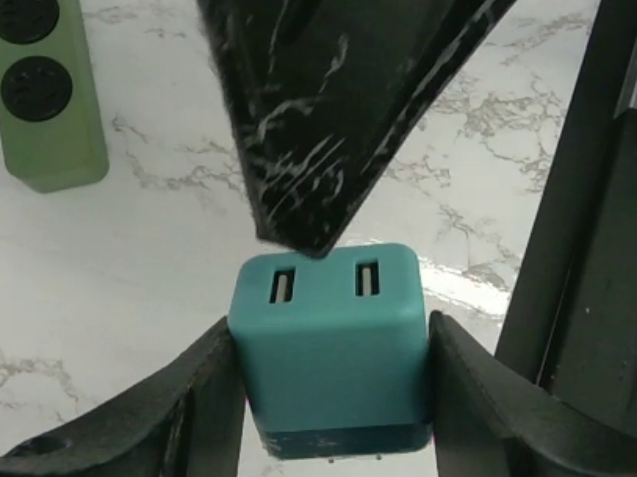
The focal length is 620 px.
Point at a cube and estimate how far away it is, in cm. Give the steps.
Location: (331, 329)
Edges: (241, 361), (425, 344)
Span in pixels = sqrt((425 - 241)^2 + (361 - 344)^2) = 185 px
True span: about 3.7 cm
Distance from the camera = focal length * true span / span in pixels = 620 * 3.7 / 185 = 12.4 cm
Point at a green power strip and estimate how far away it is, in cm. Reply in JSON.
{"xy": [35, 35], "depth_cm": 32.9}
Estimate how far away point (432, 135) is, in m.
0.370
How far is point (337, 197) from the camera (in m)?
0.102
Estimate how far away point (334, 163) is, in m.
0.099
